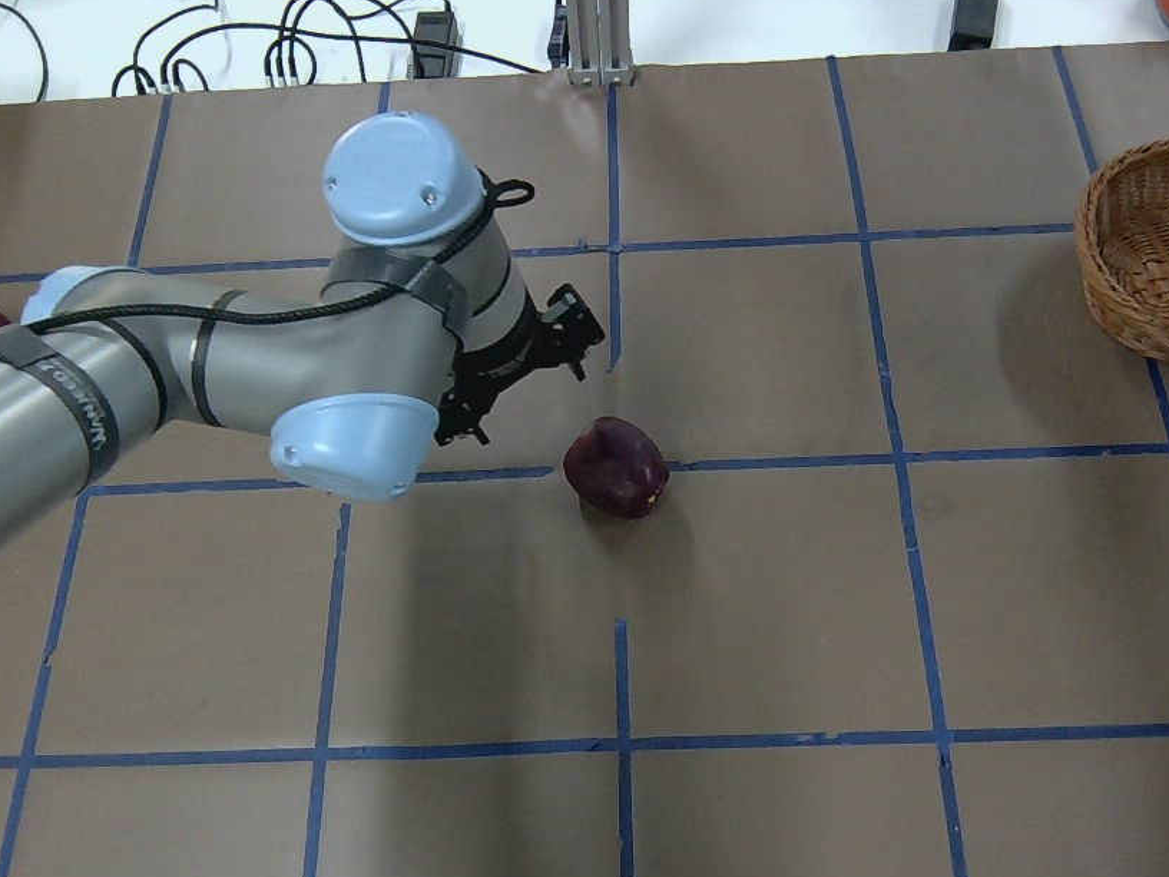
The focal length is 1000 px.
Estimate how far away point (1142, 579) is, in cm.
82.2
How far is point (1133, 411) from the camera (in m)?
0.877
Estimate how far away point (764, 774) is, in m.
0.772
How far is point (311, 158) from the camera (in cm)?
104.9
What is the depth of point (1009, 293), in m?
0.940
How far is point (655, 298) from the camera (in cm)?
95.4
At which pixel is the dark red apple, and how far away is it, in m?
(616, 470), 0.811 m
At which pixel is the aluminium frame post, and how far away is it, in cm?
(599, 46), 102.2 cm
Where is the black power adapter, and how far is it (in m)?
(976, 5), 1.158 m
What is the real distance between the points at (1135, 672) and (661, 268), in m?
0.539
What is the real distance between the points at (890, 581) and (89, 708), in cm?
66.9
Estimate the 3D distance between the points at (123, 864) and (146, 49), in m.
0.951
